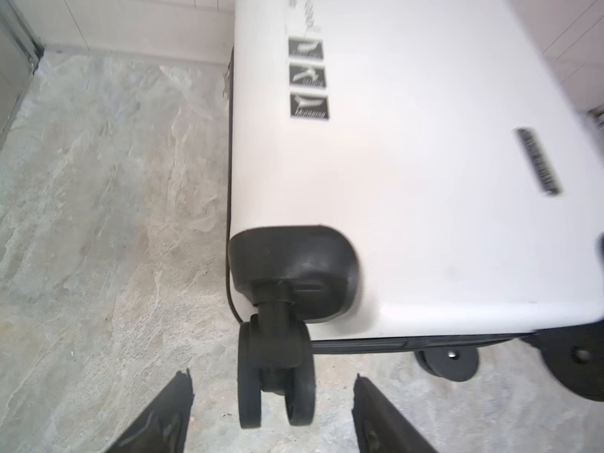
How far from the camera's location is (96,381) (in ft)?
0.828

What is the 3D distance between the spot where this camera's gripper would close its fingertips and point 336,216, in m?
0.090

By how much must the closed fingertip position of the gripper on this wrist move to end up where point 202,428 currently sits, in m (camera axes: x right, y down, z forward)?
(-0.099, 0.155, 0.170)

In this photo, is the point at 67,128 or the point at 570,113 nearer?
the point at 570,113

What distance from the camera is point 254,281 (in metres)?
0.134

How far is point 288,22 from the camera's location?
206 mm

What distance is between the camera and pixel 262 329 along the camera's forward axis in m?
0.134

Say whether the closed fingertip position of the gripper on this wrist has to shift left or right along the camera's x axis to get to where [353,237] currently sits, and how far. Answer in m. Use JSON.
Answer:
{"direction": "right", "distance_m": 0.040}

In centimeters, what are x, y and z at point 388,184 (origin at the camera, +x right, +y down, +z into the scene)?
(5.2, -2.4, 16.7)

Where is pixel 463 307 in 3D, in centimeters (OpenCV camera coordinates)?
(8.7, 4.2, 14.8)

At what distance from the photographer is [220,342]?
298 mm

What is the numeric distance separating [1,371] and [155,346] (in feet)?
0.537

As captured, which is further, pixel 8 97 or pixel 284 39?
pixel 8 97

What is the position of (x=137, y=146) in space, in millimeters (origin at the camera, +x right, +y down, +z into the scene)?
(-258, -116, 372)

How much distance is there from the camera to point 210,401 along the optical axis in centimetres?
27.3

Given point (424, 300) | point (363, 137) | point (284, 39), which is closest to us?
point (424, 300)

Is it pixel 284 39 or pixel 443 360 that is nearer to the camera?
pixel 284 39

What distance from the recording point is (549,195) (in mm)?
192

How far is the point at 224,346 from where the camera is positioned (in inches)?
11.71

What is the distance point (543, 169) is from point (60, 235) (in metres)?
0.497

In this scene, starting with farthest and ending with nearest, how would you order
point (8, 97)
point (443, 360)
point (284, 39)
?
1. point (8, 97)
2. point (443, 360)
3. point (284, 39)

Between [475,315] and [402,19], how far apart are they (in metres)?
0.228

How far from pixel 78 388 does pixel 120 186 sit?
24.3 centimetres

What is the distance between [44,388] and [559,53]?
0.936m

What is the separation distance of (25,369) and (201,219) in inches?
9.93

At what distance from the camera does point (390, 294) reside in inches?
5.57

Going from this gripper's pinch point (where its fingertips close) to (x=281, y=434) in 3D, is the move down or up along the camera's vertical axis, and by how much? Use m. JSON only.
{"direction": "down", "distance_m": 0.166}
